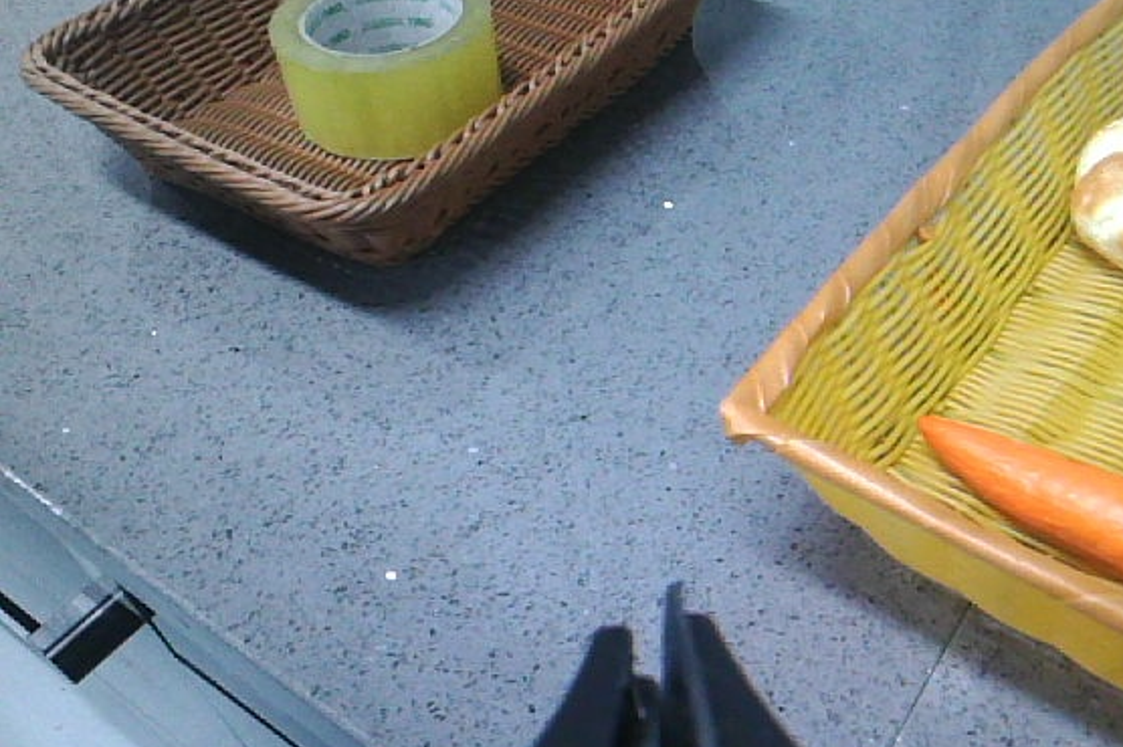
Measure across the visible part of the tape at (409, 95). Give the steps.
Real size: about 10.4 cm
Edge pixels: (284, 78), (496, 45)
Size in pixels = sqrt((496 - 284)^2 + (78 - 45)^2) = 215 px
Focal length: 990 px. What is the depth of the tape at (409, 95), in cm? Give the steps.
Depth = focal length * real size / size in pixels = 990 * 10.4 / 215 = 47.9 cm
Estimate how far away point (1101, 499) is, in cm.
31.8
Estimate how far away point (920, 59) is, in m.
0.589
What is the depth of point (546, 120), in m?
0.481
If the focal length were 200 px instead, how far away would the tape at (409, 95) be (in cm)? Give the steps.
Depth = focal length * real size / size in pixels = 200 * 10.4 / 215 = 9.7 cm
